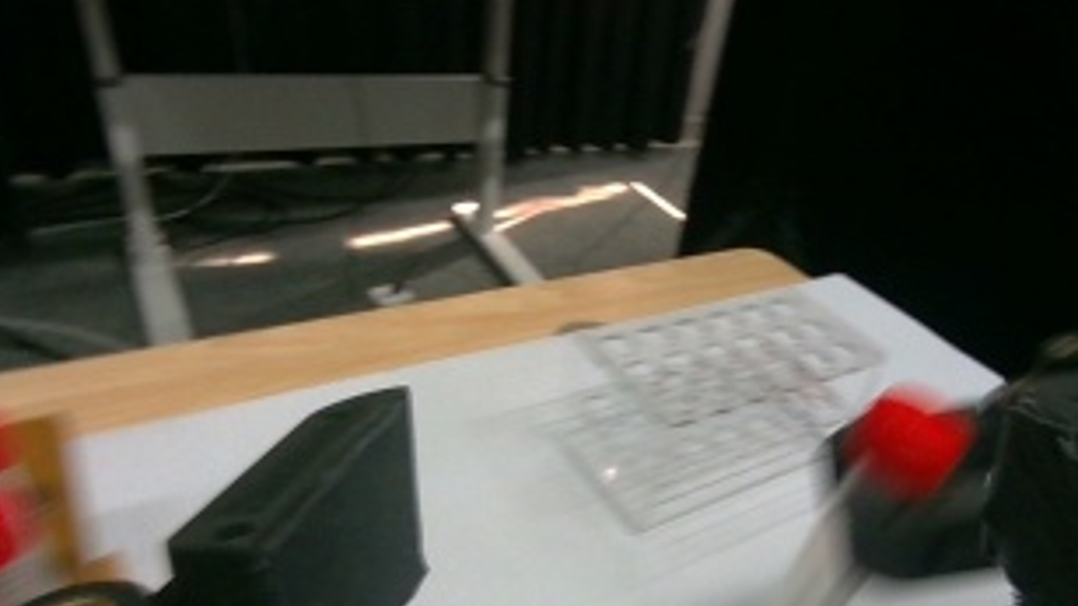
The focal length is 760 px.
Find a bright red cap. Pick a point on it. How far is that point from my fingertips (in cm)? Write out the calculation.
Where the fingertips would meet: pixel (698, 458), depth ~ 11.4 cm
Bright red cap: pixel (908, 439), depth ~ 15.7 cm
Ahead = object depth - fingertip depth = 15.7 - 11.4 = 4.3 cm
Right of the fingertips ~ 4.7 cm
Down from the fingertips ~ -0.1 cm
Distance = sqrt(ahead**2 + right**2 + down**2) = sqrt(4.3**2 + 4.7**2 + (-0.1)**2) = 6.4 cm
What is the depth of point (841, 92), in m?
1.421
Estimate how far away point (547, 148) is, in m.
2.452
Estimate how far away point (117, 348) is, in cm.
138.0
